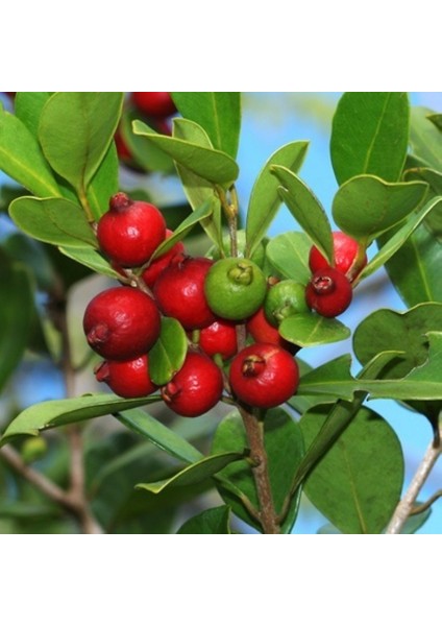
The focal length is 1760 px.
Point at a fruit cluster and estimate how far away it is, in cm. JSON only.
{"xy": [202, 312], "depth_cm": 67.8}
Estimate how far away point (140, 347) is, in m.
0.668
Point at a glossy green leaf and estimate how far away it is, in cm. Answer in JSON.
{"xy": [339, 418], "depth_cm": 70.3}
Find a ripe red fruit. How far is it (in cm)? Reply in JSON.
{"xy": [121, 323], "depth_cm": 65.6}
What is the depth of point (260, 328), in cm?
69.1
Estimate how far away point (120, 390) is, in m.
0.683
